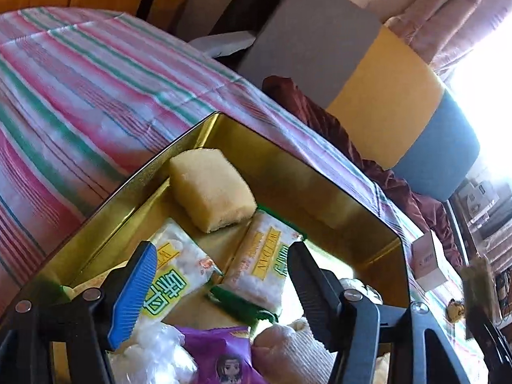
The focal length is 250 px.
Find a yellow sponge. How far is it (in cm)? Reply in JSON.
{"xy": [207, 186], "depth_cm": 19.7}
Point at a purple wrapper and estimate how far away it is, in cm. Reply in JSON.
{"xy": [227, 378], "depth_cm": 10.0}
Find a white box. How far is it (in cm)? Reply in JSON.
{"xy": [428, 259], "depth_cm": 29.4}
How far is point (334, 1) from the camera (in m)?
0.705
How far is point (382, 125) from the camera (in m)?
0.807
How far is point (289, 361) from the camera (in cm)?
11.3
